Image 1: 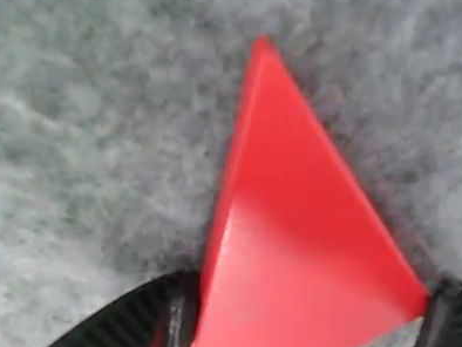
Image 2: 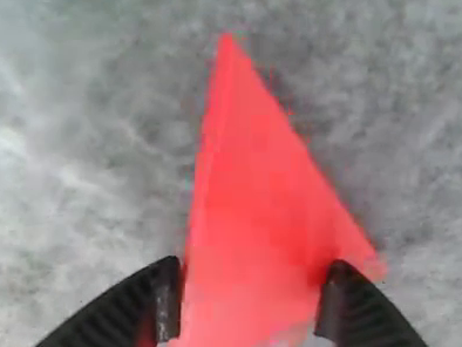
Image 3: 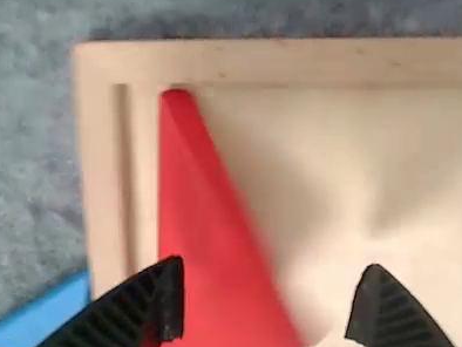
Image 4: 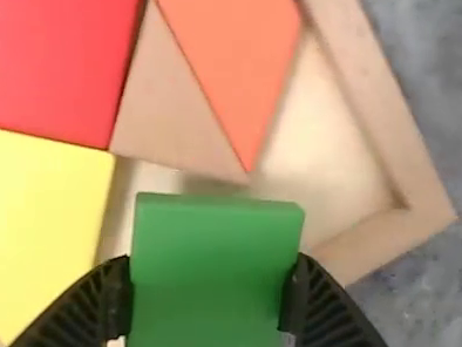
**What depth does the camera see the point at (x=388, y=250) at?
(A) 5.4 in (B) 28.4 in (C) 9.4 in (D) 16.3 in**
A

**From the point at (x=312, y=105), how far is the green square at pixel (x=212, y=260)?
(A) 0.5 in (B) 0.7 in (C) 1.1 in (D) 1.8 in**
D

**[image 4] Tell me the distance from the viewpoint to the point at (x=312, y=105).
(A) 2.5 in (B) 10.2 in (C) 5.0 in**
C

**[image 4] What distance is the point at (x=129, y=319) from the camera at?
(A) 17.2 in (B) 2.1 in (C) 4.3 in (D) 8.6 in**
C

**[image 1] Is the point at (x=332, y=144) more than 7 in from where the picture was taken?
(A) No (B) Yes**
A

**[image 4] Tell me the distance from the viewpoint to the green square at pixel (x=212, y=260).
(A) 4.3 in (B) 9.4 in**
A

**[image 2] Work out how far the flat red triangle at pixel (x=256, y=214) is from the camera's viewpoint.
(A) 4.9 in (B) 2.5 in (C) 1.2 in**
A

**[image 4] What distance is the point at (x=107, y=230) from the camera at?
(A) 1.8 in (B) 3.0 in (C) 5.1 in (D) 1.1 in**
C

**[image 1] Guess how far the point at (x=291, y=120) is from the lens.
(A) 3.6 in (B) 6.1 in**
A

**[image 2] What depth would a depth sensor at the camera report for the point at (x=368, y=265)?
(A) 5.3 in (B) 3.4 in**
A

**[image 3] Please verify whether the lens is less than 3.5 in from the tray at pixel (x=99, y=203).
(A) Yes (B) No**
B

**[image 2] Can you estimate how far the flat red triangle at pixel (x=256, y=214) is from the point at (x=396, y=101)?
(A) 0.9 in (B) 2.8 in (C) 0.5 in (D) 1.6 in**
D

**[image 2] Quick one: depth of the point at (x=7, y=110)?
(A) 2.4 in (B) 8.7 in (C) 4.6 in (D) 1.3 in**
C

